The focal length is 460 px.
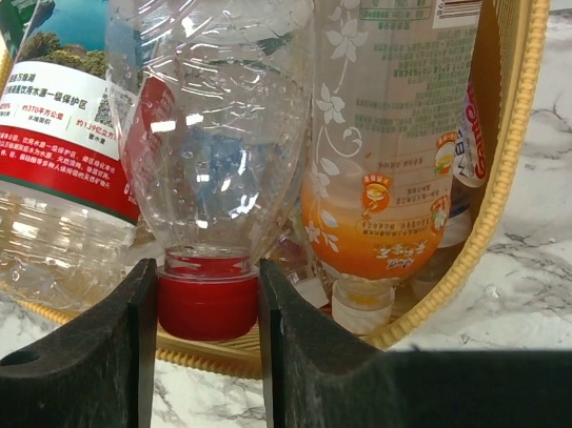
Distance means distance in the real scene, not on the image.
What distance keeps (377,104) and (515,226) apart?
28.6 centimetres

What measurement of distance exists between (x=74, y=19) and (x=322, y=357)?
137mm

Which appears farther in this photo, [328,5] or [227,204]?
[328,5]

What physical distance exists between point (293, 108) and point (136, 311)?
71mm

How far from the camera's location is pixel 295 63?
132 millimetres

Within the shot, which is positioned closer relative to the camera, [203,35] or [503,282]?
[203,35]

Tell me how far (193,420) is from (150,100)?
43.6cm

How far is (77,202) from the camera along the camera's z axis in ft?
0.468

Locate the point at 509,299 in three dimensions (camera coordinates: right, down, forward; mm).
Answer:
(177, 68, 389)

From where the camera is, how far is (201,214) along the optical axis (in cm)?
12.3

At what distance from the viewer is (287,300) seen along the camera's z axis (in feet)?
0.348

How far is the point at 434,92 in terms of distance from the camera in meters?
0.163

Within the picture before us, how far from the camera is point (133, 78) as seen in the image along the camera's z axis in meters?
0.122

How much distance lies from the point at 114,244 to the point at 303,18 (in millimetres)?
96

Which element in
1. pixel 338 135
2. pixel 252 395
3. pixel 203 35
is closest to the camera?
pixel 203 35

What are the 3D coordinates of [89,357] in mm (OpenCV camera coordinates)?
(-31, 23, 69)

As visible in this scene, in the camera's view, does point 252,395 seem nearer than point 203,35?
No

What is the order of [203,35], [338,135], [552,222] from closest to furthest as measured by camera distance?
[203,35] < [338,135] < [552,222]

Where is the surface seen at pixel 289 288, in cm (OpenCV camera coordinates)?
(0.0, 1.9, 11.6)

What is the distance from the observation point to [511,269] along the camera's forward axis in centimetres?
39.3

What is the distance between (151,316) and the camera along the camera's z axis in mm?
118

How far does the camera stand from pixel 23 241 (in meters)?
0.147

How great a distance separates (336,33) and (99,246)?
11.1cm
